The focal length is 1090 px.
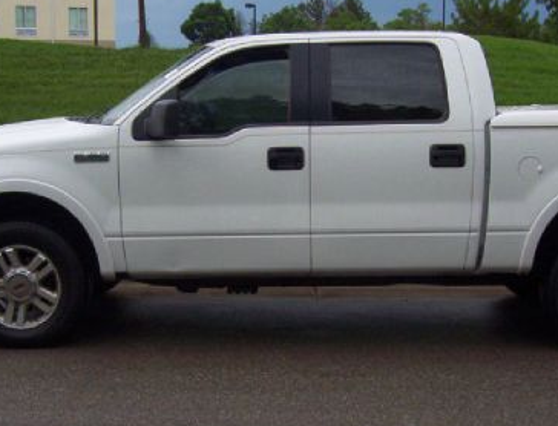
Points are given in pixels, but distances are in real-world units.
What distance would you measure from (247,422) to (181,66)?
2.54m

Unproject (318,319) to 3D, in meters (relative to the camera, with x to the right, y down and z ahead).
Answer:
(0.29, 0.79, 8.01)

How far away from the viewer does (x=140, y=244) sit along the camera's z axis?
22.2 feet

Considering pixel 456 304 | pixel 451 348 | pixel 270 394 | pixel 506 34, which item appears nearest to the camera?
pixel 270 394

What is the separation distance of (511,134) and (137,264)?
8.03 ft

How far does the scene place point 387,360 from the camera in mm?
6715

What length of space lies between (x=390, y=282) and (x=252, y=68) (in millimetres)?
1636

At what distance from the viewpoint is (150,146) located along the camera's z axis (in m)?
6.75

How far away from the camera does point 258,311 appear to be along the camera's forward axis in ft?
27.2

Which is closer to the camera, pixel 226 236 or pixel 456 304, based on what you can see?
pixel 226 236

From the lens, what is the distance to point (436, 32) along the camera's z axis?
7.06 meters

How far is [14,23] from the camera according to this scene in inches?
2941

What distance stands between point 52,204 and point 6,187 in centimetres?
31

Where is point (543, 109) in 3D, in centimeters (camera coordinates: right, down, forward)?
(176, -69, 719)

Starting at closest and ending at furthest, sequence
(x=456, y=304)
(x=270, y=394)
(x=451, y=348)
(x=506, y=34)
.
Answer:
(x=270, y=394) → (x=451, y=348) → (x=456, y=304) → (x=506, y=34)

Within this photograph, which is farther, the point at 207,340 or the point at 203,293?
the point at 203,293

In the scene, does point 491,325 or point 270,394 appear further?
point 491,325

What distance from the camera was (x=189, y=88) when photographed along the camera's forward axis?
686 cm

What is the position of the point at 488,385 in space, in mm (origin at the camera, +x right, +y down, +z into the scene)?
(1190, 982, 6118)

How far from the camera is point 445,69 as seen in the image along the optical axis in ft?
22.6

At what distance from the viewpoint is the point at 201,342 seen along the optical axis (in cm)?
726

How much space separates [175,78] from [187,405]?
2.17m

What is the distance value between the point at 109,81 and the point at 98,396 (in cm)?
1468
